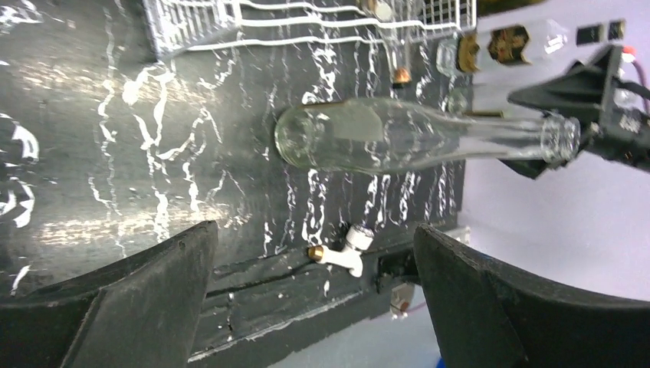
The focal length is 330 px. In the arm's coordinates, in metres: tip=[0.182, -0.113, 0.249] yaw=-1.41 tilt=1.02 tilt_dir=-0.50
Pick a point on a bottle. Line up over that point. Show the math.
Bottle: at (371, 136)
Spot straight below the gripper: (141, 181)
Offset right in the picture ≈ 0.150 m
Offset up in the picture ≈ 0.043 m
Picture right, in the arm's axes = (cos(yaw), sin(yaw)) = (cos(-1.41), sin(-1.41)) = (0.160, -0.987)
Picture up, in the arm's axes = (-sin(yaw), cos(yaw)) = (0.987, 0.160)
Move = offset right × picture right + offset up × picture up = 0.150 × (0.160, -0.987) + 0.043 × (0.987, 0.160) = (0.066, -0.141) m
Target = tip + move = (0.182, -0.113) + (0.066, -0.141) = (0.248, -0.254) m
Length of the move = √(0.066² + (-0.141)²) = 0.156 m
Lined up already (within 0.02 m)? 0.156 ≥ 0.02, so no
